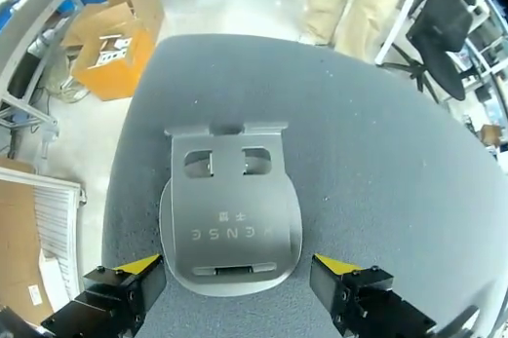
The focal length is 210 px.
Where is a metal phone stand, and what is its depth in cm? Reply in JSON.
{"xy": [228, 211], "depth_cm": 10.1}
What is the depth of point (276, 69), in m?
0.135
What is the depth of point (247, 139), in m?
0.106
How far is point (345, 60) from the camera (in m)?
0.140
